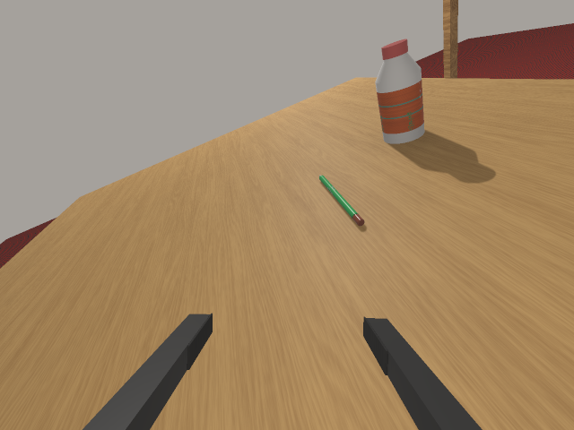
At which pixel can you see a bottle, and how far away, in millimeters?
[400, 95], 327 millimeters

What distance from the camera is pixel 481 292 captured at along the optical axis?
162mm

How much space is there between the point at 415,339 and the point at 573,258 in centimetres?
11.2

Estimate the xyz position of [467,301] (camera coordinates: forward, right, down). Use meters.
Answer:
(0.160, 0.113, 0.054)

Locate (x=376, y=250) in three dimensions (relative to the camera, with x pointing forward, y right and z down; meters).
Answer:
(0.219, 0.076, 0.030)

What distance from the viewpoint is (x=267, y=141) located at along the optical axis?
1.967ft

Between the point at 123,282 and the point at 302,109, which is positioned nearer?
the point at 123,282

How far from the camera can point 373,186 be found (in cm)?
29.9

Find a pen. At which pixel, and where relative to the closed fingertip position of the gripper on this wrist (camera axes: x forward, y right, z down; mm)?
[343, 202], offset (144, 61, -73)

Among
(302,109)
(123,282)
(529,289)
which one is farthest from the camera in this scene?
(302,109)

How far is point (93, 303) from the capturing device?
30.2 cm

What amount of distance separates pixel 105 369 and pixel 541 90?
1.958 ft

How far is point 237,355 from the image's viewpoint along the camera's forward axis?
184 mm

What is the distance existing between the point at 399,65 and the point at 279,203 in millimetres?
226

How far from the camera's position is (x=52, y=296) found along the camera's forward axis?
35.1 centimetres

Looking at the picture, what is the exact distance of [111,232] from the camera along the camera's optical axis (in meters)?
0.47

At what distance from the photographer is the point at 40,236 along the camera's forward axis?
0.61 m

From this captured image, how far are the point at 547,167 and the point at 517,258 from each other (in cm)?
12.0

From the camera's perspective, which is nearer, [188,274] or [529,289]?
[529,289]
